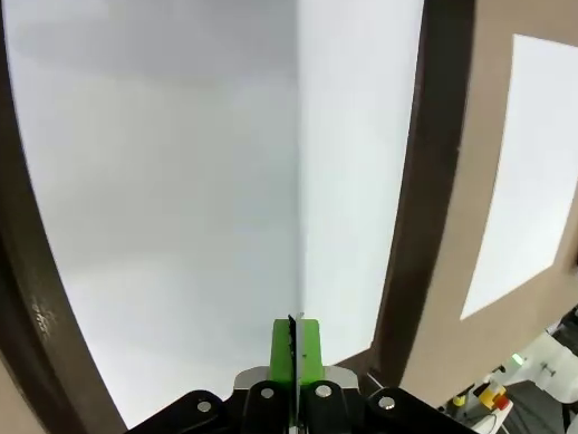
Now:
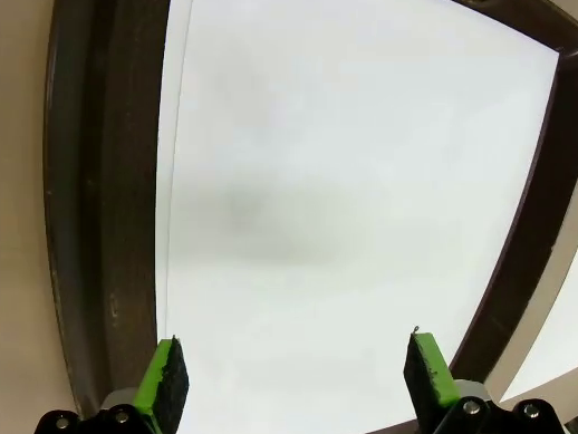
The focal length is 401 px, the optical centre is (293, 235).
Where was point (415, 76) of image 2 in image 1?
[255, 1]
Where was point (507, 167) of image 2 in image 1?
[388, 74]
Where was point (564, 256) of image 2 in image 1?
[486, 158]
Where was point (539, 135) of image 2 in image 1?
[419, 35]
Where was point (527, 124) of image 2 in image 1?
[401, 26]
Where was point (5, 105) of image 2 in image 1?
out of view
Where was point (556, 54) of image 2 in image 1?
out of view
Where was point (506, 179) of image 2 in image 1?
[390, 86]
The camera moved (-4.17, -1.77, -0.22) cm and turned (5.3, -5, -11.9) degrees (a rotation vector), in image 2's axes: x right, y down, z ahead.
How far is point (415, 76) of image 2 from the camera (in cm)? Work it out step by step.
Same point in image 1: (255, 1)
Lens distortion: too large to triangulate
Estimated depth ~ 18.3 cm
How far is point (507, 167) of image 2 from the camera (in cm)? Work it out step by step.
Same point in image 1: (388, 74)
Lens distortion: too large to triangulate
Estimated depth ~ 22.8 cm
